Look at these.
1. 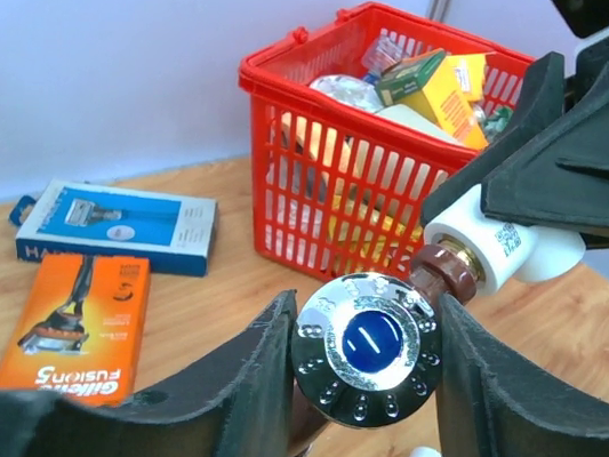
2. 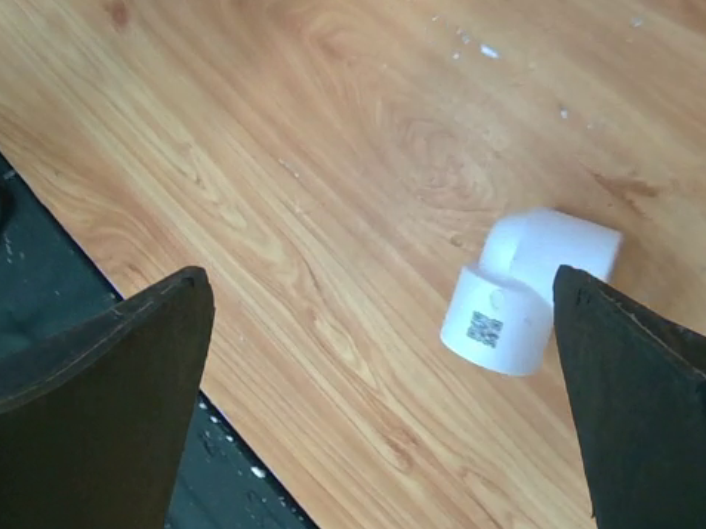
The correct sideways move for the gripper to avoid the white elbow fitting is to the left.
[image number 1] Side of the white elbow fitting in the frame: right.
